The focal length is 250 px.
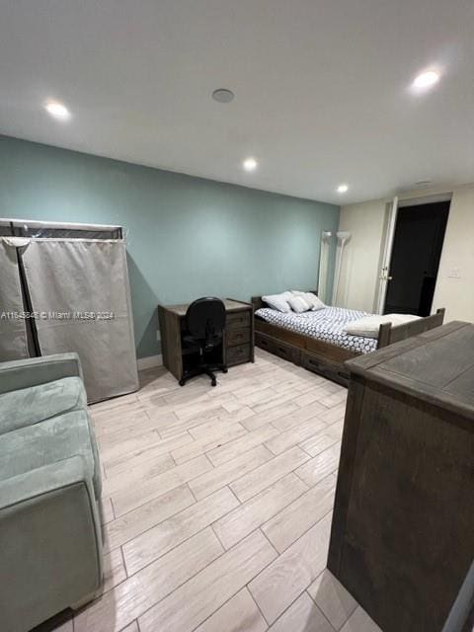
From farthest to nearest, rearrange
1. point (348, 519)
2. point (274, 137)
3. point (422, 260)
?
point (422, 260), point (274, 137), point (348, 519)

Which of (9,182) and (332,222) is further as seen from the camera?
(332,222)

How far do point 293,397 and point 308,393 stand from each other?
0.19m

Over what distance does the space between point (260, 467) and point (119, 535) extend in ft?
2.86

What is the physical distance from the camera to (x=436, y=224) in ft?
13.5

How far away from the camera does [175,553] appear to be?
4.00ft

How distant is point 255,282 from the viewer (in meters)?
3.99

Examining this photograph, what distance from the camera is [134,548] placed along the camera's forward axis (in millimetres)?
1238

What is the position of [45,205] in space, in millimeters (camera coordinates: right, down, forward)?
(-1777, -1024, 2328)

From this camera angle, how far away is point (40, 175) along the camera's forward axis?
227 centimetres

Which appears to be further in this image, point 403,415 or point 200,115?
point 200,115

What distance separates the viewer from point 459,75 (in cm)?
137

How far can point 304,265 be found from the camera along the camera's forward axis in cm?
454

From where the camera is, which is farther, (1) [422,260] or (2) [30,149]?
(1) [422,260]

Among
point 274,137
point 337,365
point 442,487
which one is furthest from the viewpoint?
point 337,365

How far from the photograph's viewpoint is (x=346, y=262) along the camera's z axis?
15.7 feet

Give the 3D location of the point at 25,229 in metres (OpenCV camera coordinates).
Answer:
(-1.70, -0.69, 2.01)

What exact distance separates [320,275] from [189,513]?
169 inches

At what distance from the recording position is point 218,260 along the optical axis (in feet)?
11.5

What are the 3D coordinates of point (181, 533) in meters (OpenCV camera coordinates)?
(-0.29, 1.13, 1.30)

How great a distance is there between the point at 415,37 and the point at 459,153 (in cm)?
182

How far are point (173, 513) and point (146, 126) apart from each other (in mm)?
2668

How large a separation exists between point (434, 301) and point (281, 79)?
3675 millimetres
